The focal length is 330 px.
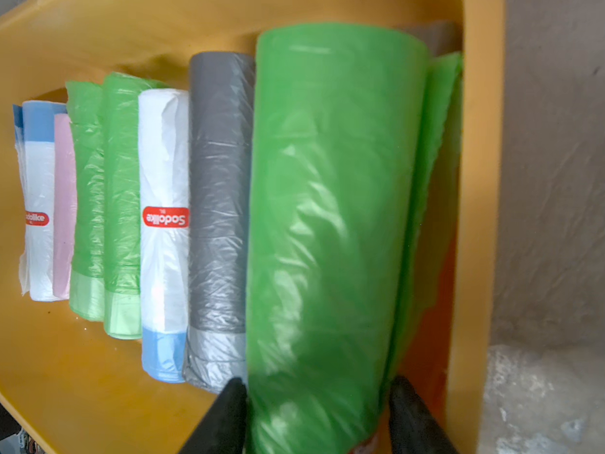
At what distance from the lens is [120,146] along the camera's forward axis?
198mm

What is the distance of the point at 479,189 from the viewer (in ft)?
0.230

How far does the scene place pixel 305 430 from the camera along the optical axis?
0.083 meters

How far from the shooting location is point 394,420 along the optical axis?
0.092m

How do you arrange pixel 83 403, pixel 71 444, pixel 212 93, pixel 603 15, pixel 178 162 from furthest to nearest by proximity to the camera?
pixel 83 403 → pixel 71 444 → pixel 178 162 → pixel 212 93 → pixel 603 15

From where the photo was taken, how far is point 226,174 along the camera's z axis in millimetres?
154

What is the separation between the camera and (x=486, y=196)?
0.070 metres

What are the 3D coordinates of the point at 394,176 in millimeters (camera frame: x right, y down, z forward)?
(23, -12, 80)

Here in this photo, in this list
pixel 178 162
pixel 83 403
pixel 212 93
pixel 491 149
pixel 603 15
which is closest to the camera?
pixel 491 149

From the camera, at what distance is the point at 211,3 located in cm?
15.3

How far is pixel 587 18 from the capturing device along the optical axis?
111 millimetres

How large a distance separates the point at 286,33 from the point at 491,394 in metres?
0.152

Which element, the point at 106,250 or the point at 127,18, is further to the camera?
the point at 106,250

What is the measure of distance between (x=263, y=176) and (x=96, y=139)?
19.0 cm

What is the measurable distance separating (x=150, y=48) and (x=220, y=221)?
13.4 centimetres

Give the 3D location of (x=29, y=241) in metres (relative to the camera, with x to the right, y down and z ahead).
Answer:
(-0.219, 0.010, 0.274)

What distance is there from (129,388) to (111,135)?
0.530 ft

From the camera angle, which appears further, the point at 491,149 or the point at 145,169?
the point at 145,169

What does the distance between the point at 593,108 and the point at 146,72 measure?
10.35 inches

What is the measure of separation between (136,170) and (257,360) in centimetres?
15.4

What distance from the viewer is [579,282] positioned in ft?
0.390

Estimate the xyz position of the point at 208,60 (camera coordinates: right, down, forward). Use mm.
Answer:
(-42, -71, 149)

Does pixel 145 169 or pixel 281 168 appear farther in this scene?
pixel 145 169
